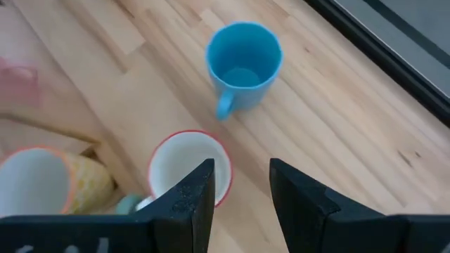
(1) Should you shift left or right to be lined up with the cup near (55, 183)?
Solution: Left.
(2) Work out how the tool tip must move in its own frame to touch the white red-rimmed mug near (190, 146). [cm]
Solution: The gripper should go 4.5 centimeters to the left, 4.3 centimeters down and 11.3 centimeters forward.
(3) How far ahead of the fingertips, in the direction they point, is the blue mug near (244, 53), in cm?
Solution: Estimated 24.1 centimeters.
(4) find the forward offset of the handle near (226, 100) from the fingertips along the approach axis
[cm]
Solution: I'd say 16.0 centimeters.
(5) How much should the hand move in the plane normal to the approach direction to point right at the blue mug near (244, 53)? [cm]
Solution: To center the blue mug near (244, 53) on the tool axis, the gripper moves 1.8 centimeters to the right and 4.1 centimeters up.
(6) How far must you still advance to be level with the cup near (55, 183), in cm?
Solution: 13.4 centimeters ahead.
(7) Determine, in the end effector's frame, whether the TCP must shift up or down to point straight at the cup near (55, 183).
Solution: For pointing at the cup near (55, 183), the required vertical shift in gripper coordinates is down.
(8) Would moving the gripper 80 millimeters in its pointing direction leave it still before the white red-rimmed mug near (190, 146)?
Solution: Yes.
